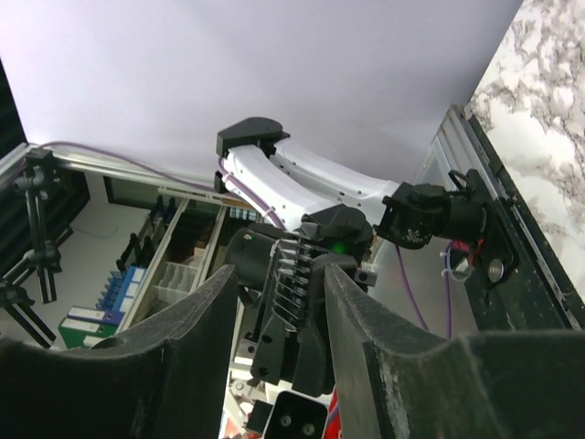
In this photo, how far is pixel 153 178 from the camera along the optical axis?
85.6 centimetres

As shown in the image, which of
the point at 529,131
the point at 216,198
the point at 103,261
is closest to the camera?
the point at 529,131

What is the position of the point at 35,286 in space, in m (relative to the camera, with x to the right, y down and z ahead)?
(-0.582, 0.146, 0.794)

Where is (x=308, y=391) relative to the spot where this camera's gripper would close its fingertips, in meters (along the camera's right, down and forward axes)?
(0.016, 0.100, 0.103)

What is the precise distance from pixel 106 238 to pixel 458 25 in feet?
10.17

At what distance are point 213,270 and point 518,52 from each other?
2.44 metres

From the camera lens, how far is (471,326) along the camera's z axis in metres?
0.50

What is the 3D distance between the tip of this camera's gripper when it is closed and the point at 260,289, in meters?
0.20

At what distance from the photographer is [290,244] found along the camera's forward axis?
24.6cm

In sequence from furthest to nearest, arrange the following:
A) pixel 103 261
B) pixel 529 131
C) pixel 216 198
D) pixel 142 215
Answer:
pixel 142 215 > pixel 103 261 > pixel 216 198 > pixel 529 131

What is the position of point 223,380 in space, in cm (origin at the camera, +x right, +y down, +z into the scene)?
(-2.1, 4.8, 10.7)

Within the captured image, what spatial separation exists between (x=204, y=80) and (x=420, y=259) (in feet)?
1.84

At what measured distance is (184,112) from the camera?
76.4 centimetres

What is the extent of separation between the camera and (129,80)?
2.385 feet

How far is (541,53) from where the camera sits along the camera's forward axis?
18.23 inches

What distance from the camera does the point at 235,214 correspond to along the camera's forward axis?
310.6 centimetres

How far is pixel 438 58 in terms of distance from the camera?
64.5cm

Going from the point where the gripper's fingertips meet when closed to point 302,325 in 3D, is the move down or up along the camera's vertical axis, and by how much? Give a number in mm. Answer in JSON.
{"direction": "down", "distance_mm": 42}

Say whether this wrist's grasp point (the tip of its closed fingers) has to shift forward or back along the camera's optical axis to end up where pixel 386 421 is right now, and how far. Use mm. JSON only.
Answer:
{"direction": "back", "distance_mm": 92}

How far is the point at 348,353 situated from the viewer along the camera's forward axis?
0.240 feet

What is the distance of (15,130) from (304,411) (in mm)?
3020

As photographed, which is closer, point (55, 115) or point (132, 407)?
point (132, 407)

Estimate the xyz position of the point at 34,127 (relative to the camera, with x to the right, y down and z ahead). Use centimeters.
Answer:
(-60.4, -21.7, 82.1)

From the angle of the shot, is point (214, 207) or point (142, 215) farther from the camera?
point (142, 215)

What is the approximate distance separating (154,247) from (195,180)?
2.06 meters

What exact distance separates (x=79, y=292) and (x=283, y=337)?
2.93 metres

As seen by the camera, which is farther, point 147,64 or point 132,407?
point 147,64
